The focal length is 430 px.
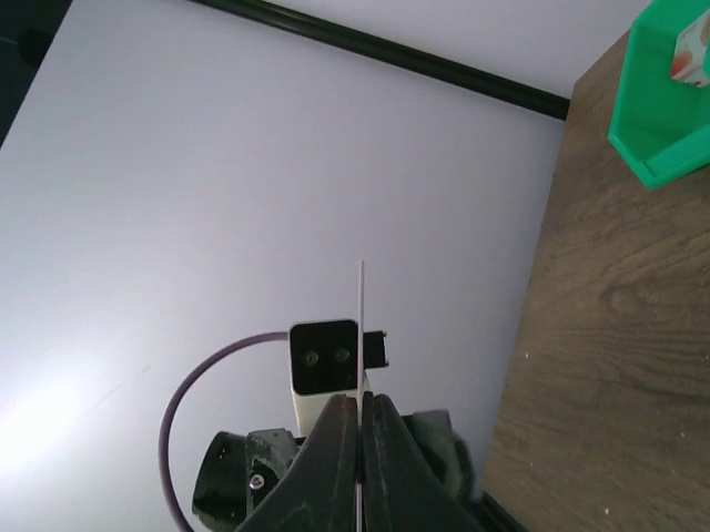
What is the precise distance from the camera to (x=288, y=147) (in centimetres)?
78.2

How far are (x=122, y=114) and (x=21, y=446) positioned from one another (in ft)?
1.87

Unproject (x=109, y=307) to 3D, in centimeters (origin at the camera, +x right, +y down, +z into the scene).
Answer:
(-40.3, 6.9, 71.1)

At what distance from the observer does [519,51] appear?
0.74 metres

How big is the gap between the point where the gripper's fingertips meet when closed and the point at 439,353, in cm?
66.7

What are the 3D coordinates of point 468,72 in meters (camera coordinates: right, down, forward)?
(0.217, -0.363, 0.807)

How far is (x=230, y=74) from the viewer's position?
2.620 feet

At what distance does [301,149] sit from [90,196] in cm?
37.4

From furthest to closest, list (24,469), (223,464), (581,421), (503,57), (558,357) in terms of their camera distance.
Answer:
(503,57) > (24,469) > (558,357) > (581,421) > (223,464)

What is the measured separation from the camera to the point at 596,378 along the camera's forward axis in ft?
1.51

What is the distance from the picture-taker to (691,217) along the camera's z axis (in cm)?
39.6

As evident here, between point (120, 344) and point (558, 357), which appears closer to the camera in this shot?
point (558, 357)

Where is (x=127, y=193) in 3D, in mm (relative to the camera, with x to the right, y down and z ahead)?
(-392, -126, 746)

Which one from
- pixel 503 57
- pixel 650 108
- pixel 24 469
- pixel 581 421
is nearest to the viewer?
pixel 650 108

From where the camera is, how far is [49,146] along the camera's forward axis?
2.461 feet

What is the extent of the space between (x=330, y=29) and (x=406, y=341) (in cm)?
58.7

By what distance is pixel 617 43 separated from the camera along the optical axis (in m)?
0.66

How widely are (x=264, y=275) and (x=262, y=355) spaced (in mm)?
134

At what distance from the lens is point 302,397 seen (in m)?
0.24

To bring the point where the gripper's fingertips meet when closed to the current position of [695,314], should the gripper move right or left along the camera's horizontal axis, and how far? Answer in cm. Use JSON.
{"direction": "right", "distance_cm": 28.7}

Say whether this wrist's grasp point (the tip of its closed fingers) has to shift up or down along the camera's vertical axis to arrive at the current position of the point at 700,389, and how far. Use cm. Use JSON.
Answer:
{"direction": "down", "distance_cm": 6.2}

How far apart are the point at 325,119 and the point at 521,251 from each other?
1.414 ft

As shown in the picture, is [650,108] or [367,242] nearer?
[650,108]

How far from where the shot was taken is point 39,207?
0.73m

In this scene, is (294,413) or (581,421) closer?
(581,421)

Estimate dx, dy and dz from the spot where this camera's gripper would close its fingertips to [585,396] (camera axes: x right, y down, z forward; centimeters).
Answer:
(25.3, 10.8, 37.5)

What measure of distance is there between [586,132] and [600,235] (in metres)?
0.22
